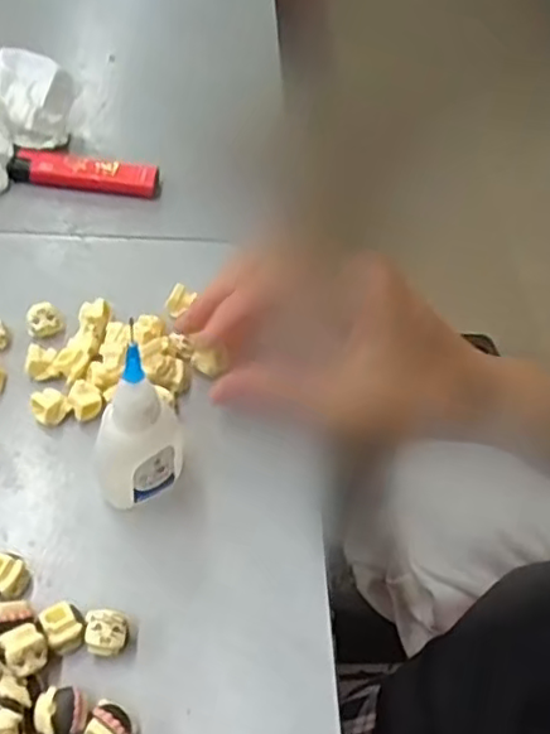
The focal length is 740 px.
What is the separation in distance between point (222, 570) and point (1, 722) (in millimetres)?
95

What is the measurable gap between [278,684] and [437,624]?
540 millimetres

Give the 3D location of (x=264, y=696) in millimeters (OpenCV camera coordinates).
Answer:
(-4, 118, 258)

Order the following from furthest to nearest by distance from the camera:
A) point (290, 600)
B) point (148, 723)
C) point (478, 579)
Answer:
point (478, 579)
point (290, 600)
point (148, 723)

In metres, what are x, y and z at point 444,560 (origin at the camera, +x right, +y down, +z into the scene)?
(0.180, 0.206, 0.781)

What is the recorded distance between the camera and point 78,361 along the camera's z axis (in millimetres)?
323

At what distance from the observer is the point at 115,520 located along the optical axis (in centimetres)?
29.3

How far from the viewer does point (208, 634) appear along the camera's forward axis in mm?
269

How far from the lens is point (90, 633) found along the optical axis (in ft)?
0.82

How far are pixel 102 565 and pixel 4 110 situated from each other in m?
0.27

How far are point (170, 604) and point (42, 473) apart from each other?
3.10 inches

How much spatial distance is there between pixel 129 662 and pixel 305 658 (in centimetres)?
6.5

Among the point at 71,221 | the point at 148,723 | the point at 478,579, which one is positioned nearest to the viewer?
the point at 148,723

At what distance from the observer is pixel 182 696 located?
25.5cm

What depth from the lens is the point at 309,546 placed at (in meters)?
0.29

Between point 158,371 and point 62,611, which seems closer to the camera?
point 62,611

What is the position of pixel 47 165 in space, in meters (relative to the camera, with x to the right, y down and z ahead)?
(-0.124, -0.109, 0.401)

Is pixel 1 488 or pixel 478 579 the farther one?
pixel 478 579

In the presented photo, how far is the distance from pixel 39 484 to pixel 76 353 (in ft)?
0.20

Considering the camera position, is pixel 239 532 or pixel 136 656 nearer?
pixel 136 656

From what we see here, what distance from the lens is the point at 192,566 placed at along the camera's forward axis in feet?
0.93

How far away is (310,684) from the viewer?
264 millimetres

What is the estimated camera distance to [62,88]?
0.42 m
